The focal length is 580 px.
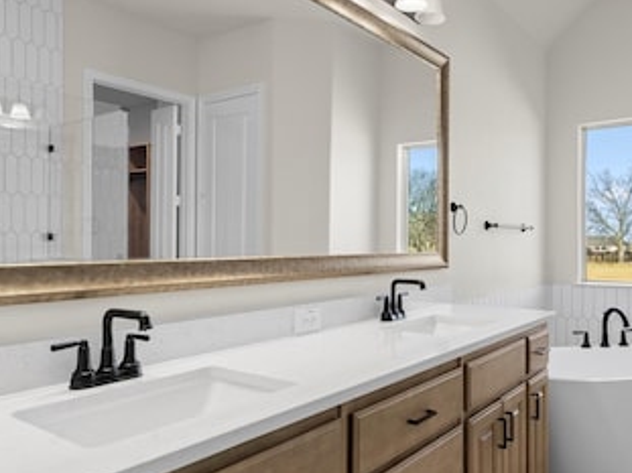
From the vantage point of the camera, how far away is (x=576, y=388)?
249 centimetres

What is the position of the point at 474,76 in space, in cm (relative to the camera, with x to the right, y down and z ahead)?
(86, -86, 300)

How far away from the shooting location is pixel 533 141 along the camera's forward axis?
373cm

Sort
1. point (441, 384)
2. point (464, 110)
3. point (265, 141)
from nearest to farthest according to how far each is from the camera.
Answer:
point (441, 384)
point (265, 141)
point (464, 110)

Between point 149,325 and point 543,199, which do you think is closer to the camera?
point 149,325

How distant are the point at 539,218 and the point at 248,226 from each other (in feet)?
8.86

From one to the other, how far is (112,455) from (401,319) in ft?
4.86

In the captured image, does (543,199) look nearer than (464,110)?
No

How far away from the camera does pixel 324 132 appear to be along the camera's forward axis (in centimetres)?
209

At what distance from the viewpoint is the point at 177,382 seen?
139cm

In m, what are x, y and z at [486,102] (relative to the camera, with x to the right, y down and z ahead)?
(0.97, -0.75, 3.12)

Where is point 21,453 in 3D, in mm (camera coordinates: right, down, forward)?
(-416, 316, 917)

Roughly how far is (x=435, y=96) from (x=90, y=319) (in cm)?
183

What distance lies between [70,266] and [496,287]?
2454mm

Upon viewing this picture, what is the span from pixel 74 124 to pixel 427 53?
1661 millimetres

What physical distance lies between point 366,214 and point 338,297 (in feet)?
1.18

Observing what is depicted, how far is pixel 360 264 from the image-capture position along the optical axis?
2.22 metres

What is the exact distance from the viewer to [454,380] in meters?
1.62

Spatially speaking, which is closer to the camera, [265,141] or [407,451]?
[407,451]

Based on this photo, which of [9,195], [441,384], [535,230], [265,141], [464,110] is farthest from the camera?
[535,230]

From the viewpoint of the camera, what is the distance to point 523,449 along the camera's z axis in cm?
207

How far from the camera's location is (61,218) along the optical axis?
1381mm

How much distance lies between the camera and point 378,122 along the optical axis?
2.33m
